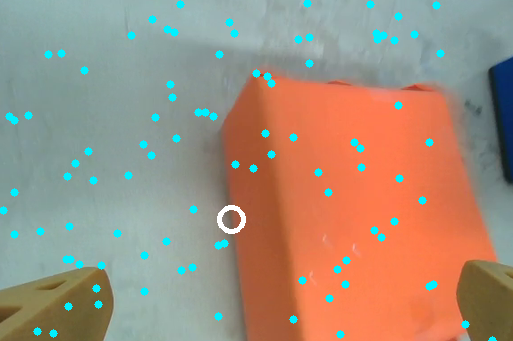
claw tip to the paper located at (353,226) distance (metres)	0.089
